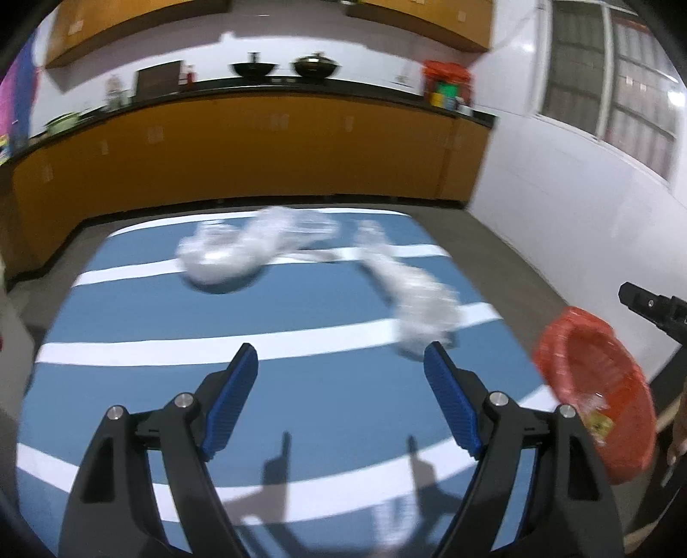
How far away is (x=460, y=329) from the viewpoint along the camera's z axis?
24.9cm

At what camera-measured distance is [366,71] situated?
1572 millimetres

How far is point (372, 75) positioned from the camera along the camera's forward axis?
5.242 feet

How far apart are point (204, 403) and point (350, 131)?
1625mm

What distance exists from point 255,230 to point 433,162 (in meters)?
1.729

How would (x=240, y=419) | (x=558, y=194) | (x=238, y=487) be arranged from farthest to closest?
(x=558, y=194) → (x=240, y=419) → (x=238, y=487)

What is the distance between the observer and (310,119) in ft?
4.239

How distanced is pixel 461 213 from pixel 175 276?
82.46 inches

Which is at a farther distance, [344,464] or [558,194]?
[558,194]

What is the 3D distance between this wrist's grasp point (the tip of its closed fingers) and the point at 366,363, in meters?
0.086

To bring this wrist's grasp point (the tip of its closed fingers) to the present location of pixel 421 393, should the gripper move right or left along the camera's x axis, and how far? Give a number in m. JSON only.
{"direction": "right", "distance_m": 0.063}

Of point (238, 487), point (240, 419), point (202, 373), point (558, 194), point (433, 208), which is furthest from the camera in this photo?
point (433, 208)

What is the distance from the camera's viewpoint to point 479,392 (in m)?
0.075

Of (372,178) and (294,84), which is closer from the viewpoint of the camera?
(294,84)

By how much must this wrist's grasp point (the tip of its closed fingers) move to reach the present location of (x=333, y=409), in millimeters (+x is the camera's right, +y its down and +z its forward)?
(-6, 57, 42)

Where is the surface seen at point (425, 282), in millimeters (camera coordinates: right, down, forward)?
(77, 2, 240)

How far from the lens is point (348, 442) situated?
6.02 inches

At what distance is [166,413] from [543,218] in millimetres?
1864

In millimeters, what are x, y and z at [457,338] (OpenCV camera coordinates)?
(113, 57, 239)

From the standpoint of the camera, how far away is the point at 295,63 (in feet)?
4.016

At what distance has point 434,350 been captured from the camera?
0.329 ft

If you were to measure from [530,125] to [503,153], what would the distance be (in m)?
0.334

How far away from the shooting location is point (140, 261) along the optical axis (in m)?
0.269

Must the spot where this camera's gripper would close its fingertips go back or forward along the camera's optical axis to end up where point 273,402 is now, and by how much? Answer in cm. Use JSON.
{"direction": "forward", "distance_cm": 3.9}

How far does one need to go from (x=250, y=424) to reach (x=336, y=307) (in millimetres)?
138

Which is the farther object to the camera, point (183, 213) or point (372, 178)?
point (372, 178)

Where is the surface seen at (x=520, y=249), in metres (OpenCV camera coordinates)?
(1.224, -0.215, 1.518)
